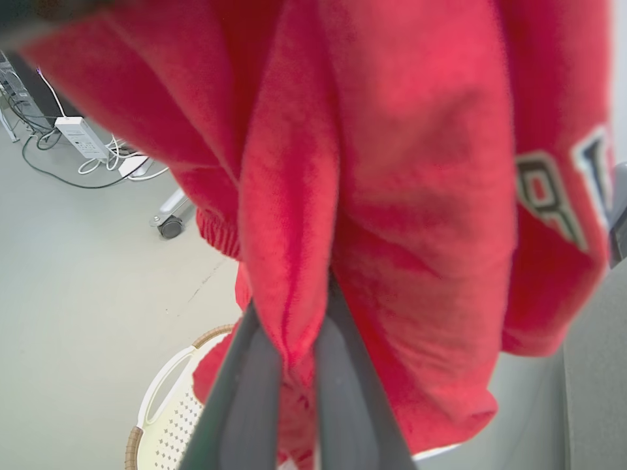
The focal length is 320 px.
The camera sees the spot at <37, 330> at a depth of 68 centimeters.
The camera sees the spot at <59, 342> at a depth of 65 centimeters.
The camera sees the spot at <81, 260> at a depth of 83 centimeters.
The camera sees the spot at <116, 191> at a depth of 107 centimeters.
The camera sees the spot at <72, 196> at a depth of 108 centimeters.
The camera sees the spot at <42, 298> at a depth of 75 centimeters.
